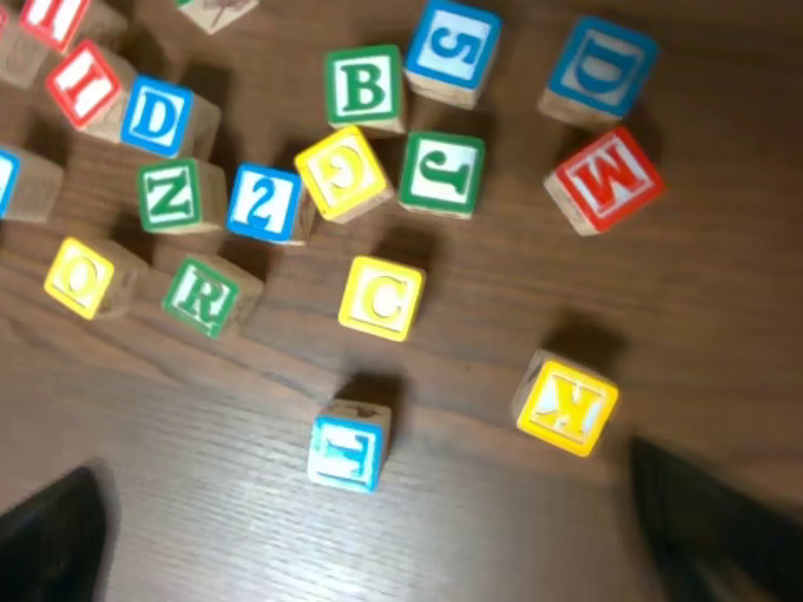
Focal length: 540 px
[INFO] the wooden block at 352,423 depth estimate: 0.231 m
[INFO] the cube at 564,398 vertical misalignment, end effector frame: Down 0.052 m
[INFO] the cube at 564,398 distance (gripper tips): 0.144 m
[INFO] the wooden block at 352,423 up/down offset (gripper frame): Down 0.073 m
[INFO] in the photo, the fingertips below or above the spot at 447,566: Above
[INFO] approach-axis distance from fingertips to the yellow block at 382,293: 0.133 m
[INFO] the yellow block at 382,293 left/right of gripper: Right
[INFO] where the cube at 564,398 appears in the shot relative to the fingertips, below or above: Above
